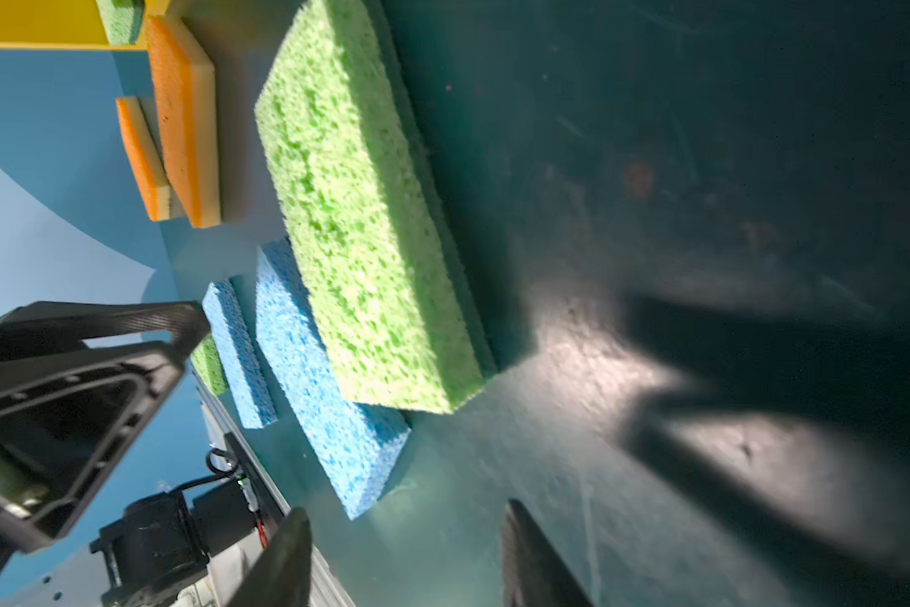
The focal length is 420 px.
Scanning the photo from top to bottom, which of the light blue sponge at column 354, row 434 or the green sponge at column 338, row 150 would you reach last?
the light blue sponge
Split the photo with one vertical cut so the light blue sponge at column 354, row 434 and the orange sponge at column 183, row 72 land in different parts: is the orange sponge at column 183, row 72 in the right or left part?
left
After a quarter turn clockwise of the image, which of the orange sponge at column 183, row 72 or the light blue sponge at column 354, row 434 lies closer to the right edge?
the orange sponge
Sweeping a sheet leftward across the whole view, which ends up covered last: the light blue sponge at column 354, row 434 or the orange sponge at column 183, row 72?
the orange sponge
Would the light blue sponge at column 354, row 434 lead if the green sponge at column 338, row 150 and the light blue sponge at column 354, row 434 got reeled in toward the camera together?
no
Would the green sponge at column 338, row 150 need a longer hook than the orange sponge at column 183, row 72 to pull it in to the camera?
no
